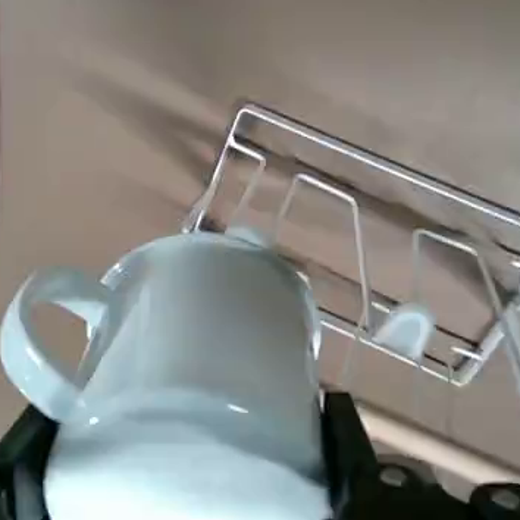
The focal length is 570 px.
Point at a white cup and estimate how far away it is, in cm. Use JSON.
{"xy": [187, 454], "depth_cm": 12.7}
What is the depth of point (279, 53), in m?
0.37
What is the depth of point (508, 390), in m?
0.43
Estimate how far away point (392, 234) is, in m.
0.40
